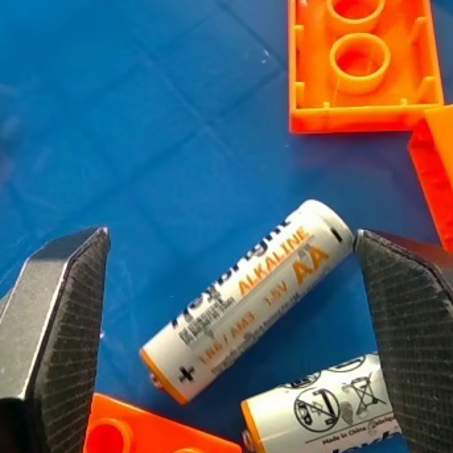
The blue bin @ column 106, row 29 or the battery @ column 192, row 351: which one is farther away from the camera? blue bin
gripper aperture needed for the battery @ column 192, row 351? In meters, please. 0.014
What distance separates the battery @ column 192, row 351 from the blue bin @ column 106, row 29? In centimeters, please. 10.1
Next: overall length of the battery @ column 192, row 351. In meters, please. 0.053
